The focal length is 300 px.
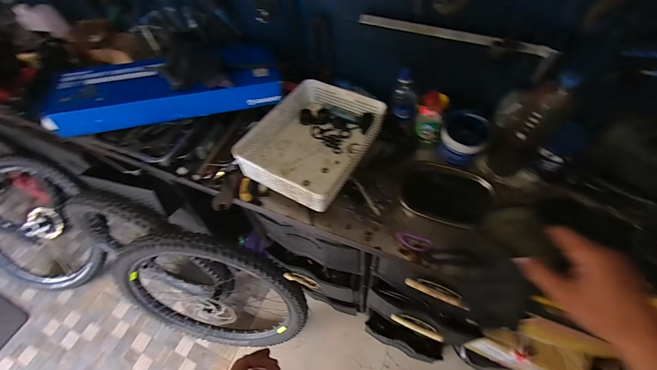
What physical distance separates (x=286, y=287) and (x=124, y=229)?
3.400 ft

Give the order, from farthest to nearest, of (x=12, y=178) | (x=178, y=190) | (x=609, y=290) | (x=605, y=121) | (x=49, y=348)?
(x=12, y=178) → (x=49, y=348) → (x=178, y=190) → (x=605, y=121) → (x=609, y=290)

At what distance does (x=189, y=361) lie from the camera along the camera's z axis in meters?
1.276

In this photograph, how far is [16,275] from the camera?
1.453 metres

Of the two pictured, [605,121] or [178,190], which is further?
[178,190]

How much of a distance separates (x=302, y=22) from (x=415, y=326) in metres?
0.851

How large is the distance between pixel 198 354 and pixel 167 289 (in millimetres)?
329

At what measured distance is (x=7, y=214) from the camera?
1.590 m

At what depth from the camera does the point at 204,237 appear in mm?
900

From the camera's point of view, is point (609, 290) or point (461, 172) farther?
point (461, 172)

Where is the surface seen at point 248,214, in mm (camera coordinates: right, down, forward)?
(-239, 90, 891)

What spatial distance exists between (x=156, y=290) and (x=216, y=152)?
3.146 ft

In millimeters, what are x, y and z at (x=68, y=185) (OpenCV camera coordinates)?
(-1153, 1, 1318)

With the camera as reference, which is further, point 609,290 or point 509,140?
point 509,140

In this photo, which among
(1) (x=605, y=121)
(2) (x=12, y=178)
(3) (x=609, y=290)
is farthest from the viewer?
(2) (x=12, y=178)

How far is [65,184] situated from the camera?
4.309ft

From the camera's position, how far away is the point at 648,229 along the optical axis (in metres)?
0.577

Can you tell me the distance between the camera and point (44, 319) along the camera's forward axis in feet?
4.647

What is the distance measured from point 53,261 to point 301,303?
1.392 m

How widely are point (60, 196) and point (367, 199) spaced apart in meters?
1.572

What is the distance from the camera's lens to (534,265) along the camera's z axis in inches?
13.53

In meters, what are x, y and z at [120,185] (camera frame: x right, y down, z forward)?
(-0.697, 0.001, 0.995)

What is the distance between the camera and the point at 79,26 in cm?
95.4
